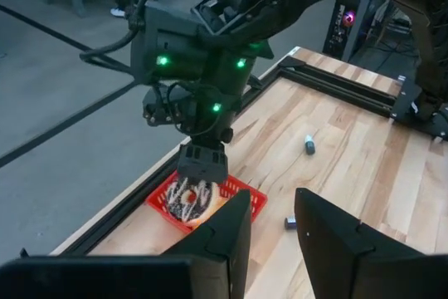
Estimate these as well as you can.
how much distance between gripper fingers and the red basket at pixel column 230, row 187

34.0 centimeters

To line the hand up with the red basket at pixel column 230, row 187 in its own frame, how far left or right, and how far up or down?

left by 4.6 centimeters, down by 15.1 centimeters

